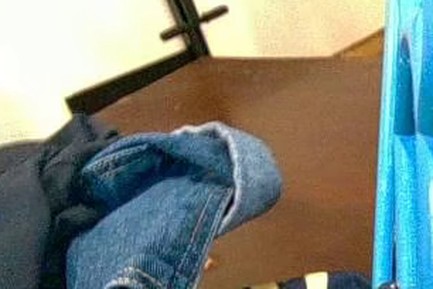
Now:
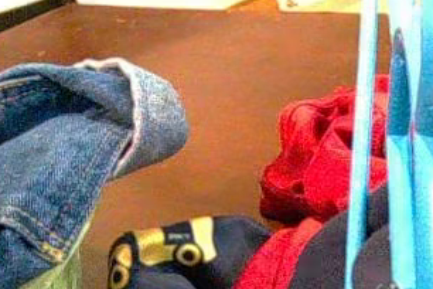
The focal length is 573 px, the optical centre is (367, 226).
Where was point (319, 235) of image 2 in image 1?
out of view
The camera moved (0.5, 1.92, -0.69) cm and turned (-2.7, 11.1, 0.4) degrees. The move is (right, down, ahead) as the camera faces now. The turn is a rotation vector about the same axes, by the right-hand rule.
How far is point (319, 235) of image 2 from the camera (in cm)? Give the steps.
Match in image 1: out of view, so can't triangulate
Estimated depth ≈ 14.5 cm
